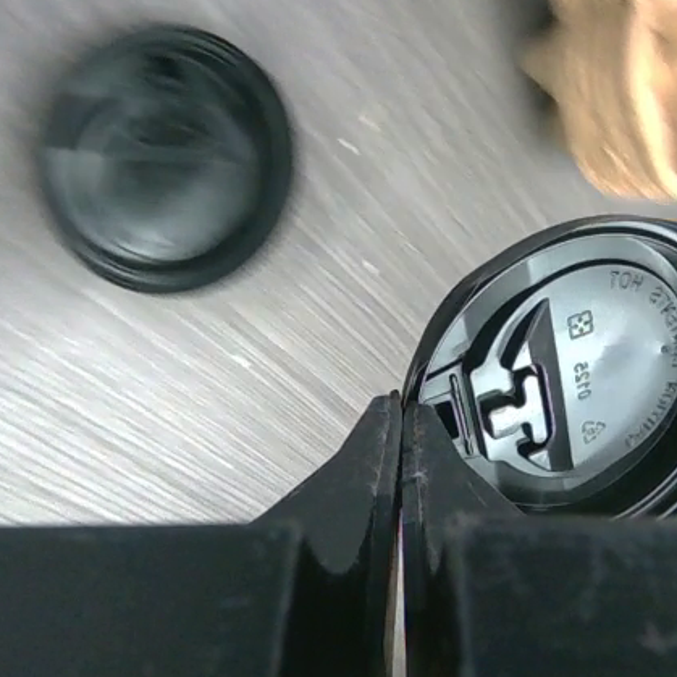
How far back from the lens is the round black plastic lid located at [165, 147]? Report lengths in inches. The round black plastic lid located at [165, 147] sits about 9.7 in away.
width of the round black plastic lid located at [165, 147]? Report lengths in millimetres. Something like 90 mm.
